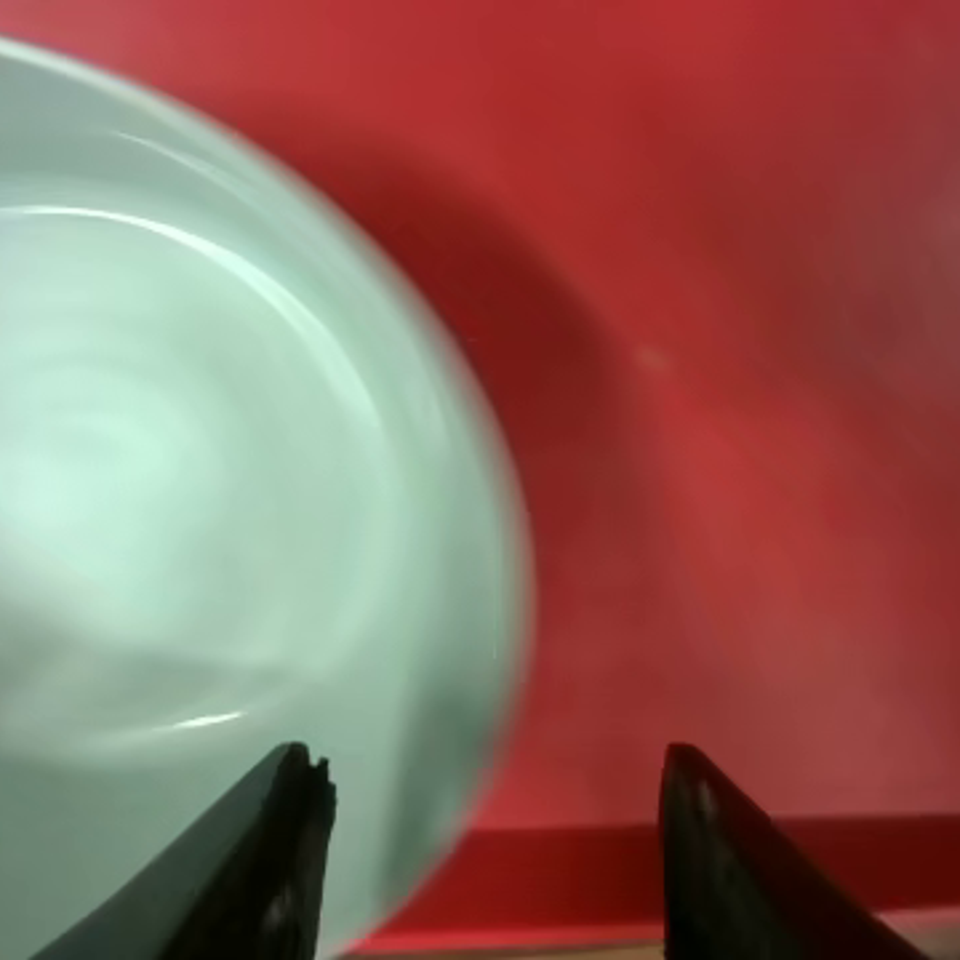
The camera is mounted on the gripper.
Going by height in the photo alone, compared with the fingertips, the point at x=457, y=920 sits lower.
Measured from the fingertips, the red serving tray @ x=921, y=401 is 4 inches away.
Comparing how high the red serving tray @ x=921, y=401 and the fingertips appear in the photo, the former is higher.
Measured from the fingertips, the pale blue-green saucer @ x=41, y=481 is 3 inches away.
